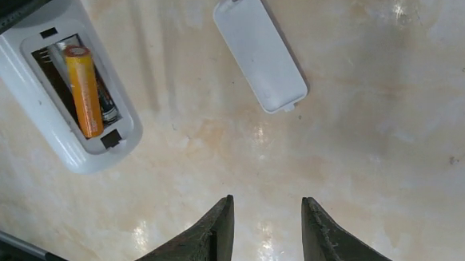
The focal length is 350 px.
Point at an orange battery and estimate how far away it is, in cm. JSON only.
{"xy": [77, 53], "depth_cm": 15.3}
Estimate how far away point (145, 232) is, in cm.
28.0
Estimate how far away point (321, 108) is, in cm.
17.2
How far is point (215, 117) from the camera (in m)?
0.203
